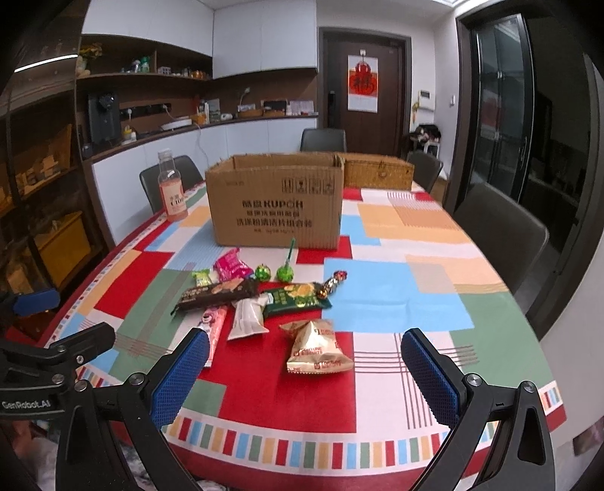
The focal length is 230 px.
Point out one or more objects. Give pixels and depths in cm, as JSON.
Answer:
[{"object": "wicker basket", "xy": [379, 172], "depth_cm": 69.1}, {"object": "green pack", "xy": [296, 298], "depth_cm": 30.5}, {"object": "open cardboard box", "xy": [278, 202], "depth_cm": 36.7}, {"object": "tan fortune-biscuit bag", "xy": [319, 346], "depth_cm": 21.4}]

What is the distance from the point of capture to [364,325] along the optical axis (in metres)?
0.279

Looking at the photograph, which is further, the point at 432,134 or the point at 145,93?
the point at 432,134

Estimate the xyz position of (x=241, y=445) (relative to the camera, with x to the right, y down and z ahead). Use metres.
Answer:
(-0.059, 0.168, 0.157)

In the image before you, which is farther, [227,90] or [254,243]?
[227,90]

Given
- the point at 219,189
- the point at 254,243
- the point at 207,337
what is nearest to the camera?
the point at 207,337

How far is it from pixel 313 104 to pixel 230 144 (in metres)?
0.927

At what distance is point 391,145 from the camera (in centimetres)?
231.3

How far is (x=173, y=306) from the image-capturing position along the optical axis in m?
0.301

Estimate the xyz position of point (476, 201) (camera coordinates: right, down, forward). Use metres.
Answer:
(0.542, -0.186, 0.574)

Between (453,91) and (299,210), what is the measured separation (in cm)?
220.4

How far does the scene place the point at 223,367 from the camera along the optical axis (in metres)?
0.228

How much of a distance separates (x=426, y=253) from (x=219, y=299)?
37.2 cm

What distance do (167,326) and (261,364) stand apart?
146 mm

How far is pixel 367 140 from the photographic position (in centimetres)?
232.3

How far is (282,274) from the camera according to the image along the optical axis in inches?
13.26

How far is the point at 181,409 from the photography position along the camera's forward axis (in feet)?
0.588

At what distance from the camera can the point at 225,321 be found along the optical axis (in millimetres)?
283
